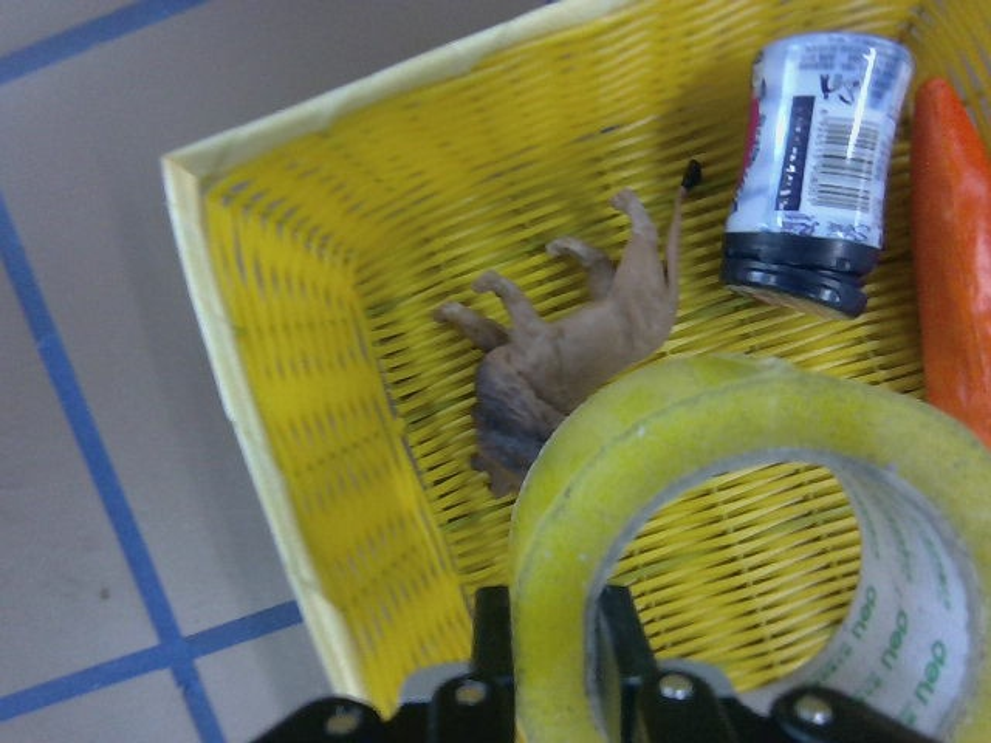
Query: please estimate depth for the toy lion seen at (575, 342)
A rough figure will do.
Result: approx. 24 centimetres
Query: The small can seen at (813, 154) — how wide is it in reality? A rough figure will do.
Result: approx. 4 centimetres
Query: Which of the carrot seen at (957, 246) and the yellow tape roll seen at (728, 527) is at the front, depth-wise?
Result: the carrot
